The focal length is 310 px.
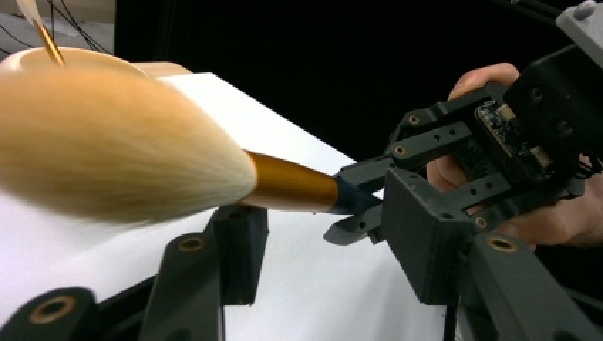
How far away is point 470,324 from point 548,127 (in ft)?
0.40

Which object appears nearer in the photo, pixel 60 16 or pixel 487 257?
pixel 487 257

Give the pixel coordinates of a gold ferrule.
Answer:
[287,186]

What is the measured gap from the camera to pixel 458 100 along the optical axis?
167 mm

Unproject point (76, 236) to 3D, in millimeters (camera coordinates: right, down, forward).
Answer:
(-166, 48, 225)

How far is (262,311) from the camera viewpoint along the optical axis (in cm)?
23.4

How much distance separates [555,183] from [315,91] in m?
0.83

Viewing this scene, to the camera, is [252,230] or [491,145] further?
[491,145]

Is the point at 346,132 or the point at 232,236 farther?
the point at 346,132

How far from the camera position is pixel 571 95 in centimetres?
13.0

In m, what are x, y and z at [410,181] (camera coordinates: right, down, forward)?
(0.031, 0.003, 0.088)

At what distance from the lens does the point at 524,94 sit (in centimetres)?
14.7

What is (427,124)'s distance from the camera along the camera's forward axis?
0.16 m

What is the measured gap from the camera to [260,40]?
0.98m

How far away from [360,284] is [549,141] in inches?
7.95

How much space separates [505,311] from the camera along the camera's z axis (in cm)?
5.2

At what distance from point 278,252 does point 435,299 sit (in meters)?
0.22

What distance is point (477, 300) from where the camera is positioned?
0.07m
